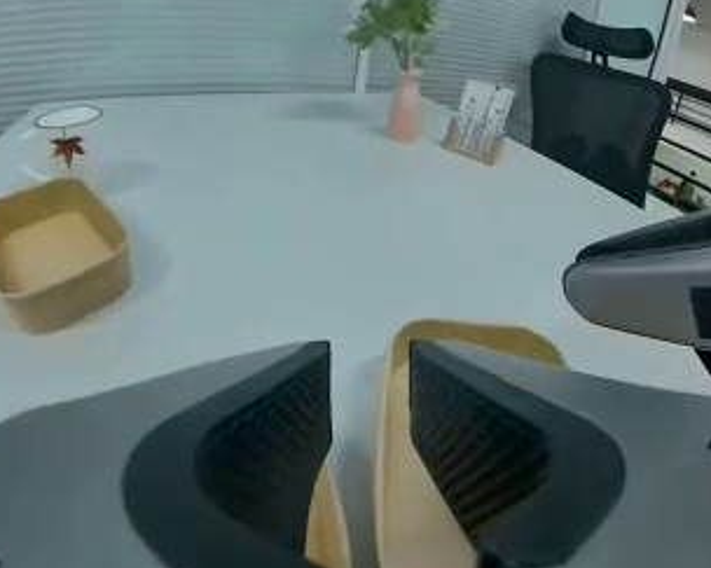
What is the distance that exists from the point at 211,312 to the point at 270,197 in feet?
0.609

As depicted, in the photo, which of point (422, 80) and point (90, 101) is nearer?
point (90, 101)

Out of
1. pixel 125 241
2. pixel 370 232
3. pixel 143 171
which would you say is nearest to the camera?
pixel 125 241

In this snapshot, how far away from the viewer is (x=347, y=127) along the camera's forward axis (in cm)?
63.6

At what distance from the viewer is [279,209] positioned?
398mm

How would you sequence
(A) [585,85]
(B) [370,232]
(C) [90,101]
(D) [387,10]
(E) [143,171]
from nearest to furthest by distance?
(B) [370,232], (E) [143,171], (D) [387,10], (C) [90,101], (A) [585,85]

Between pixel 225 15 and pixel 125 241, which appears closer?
pixel 125 241

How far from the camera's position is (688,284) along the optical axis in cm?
8.6

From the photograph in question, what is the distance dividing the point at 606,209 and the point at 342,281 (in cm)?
45.0

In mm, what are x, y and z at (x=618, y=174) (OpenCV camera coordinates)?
(896, -318, 980)

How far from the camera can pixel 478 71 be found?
1003 mm

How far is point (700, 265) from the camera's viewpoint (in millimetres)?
84

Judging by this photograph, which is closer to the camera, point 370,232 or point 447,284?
point 447,284

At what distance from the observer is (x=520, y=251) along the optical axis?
379 millimetres

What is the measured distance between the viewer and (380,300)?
30.9 cm

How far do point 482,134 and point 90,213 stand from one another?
1.945 ft

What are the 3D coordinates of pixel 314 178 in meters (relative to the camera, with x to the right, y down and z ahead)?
(-0.057, -0.140, 0.464)

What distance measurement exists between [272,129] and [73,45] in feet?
1.718

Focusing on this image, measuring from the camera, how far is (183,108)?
62.9 centimetres

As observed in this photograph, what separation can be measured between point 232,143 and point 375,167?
236mm

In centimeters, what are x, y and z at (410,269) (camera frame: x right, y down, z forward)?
(5.2, -1.2, 34.2)

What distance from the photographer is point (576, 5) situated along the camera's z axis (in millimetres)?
961

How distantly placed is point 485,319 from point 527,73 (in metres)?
1.271
